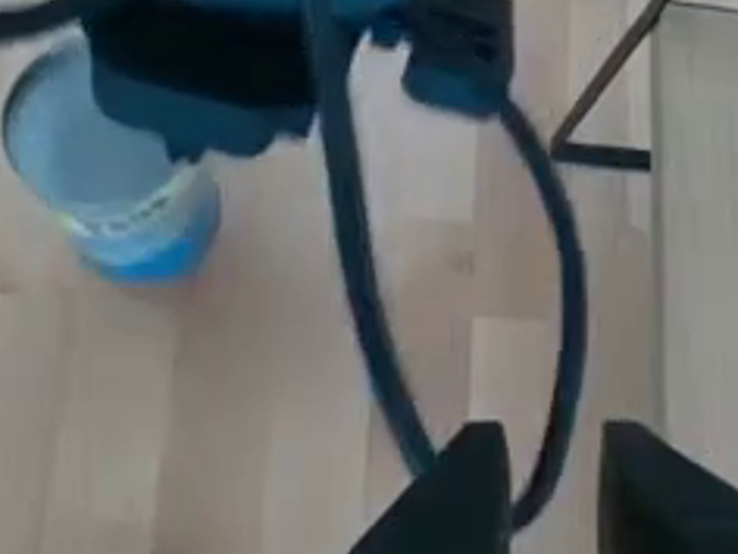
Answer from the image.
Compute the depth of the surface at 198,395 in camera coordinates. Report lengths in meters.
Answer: 0.478m
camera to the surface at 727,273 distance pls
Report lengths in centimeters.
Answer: 36.3cm
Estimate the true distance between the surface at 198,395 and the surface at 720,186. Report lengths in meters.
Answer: 0.251m
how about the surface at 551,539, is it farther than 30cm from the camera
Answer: Yes
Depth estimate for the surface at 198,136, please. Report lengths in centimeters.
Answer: 27.1cm
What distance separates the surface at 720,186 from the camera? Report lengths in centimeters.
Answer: 37.3cm
